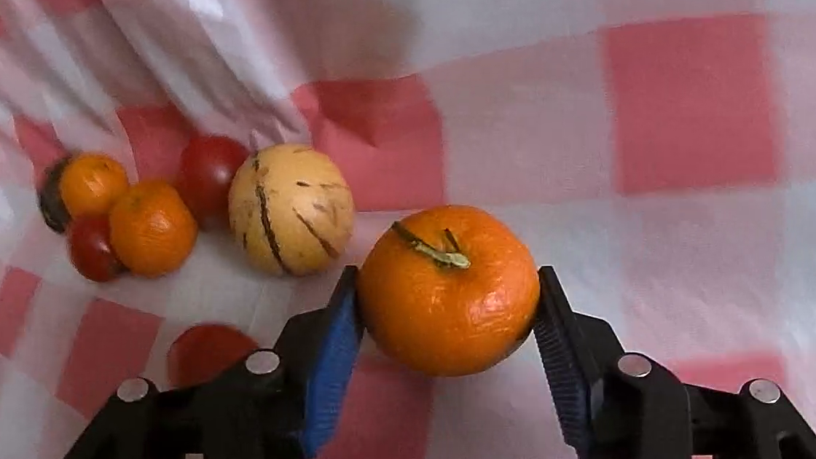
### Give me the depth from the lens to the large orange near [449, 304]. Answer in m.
Looks like 0.095 meters.

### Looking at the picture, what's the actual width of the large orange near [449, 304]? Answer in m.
Something like 0.042 meters.

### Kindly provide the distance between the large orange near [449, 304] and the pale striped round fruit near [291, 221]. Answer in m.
0.060 meters or so.

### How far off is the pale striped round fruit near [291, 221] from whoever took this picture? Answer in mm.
The camera is 130 millimeters from the pale striped round fruit near [291, 221].

